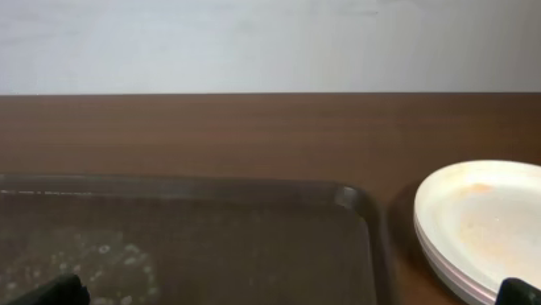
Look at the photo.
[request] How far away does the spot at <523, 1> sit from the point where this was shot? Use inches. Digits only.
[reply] 21.5
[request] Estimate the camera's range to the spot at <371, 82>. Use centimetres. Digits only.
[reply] 61.2
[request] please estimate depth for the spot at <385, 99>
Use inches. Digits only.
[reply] 23.4
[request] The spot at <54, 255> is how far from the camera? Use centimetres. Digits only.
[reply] 35.1
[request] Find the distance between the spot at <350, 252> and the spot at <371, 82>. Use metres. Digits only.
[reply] 0.337
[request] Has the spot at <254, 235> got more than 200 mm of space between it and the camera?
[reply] yes
